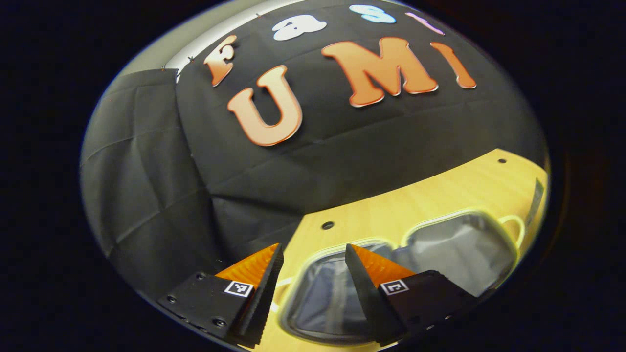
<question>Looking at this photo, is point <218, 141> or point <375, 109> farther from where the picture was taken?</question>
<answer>point <218, 141></answer>
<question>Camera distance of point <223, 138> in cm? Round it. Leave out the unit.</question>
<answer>57</answer>
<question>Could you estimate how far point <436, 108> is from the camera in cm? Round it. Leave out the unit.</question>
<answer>37</answer>
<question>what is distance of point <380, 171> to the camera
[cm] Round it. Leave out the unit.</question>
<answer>53</answer>
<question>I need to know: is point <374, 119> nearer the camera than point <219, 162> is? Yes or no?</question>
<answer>Yes.</answer>
